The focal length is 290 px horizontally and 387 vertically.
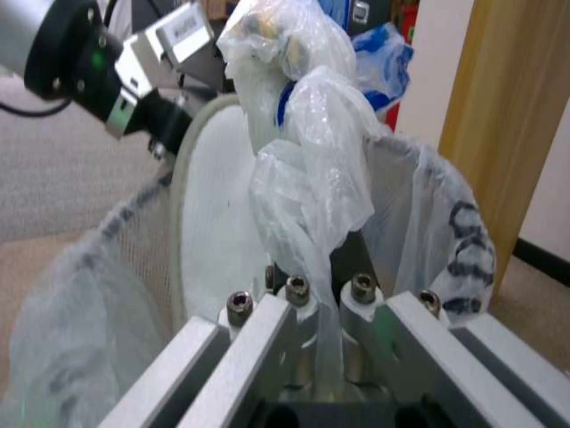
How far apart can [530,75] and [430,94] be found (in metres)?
0.68

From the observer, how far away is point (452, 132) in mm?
407

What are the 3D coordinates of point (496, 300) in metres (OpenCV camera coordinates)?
(0.500, 0.155, 0.671)

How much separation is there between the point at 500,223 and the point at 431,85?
64.9 cm

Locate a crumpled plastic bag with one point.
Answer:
(309,178)

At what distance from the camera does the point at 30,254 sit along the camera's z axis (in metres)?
0.68

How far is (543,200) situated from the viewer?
0.84m

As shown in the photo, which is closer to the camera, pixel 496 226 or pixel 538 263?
pixel 496 226

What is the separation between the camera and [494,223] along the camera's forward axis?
0.55 m

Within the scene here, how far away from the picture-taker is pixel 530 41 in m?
0.42

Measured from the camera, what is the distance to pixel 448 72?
3.328ft

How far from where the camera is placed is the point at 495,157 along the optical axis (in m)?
0.47

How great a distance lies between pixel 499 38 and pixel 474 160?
0.13 metres

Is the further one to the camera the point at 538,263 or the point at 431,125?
the point at 431,125

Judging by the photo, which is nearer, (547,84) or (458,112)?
(458,112)

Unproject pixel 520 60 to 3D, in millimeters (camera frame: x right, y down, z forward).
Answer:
(347, -168, 417)

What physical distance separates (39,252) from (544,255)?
4.490 ft

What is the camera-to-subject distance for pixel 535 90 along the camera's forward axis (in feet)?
1.57
